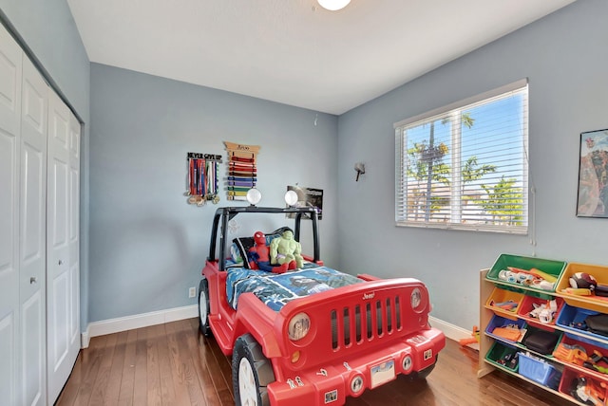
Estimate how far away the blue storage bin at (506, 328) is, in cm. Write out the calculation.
Opposite edges: (487, 325), (525, 332)
Actual size ≈ 30.8 cm
Apparent size = √((525 − 487)² + (332 − 325)²) = 39 px
Focal length ≈ 270 px
Distance = focal length × actual size ÷ apparent size = 270 × 30.8 ÷ 39 = 213.2 cm
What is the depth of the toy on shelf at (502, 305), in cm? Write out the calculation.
Opposite edges: (490, 301), (517, 307)
Actual size ≈ 21.3 cm
Apparent size = √((517 − 490)² + (307 − 301)²) = 28 px
Distance = focal length × actual size ÷ apparent size = 270 × 21.3 ÷ 28 = 205.4 cm
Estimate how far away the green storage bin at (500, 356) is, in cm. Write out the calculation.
Opposite edges: (485, 357), (518, 370)
Actual size ≈ 27.5 cm
Apparent size = √((518 − 485)² + (370 − 357)²) = 35 px
Distance = focal length × actual size ÷ apparent size = 270 × 27.5 ÷ 35 = 212.1 cm
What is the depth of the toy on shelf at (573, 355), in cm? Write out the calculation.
Opposite edges: (554, 350), (588, 357)
Actual size ≈ 21.7 cm
Apparent size = √((588 − 554)² + (357 − 350)²) = 35 px
Distance = focal length × actual size ÷ apparent size = 270 × 21.7 ÷ 35 = 167.4 cm
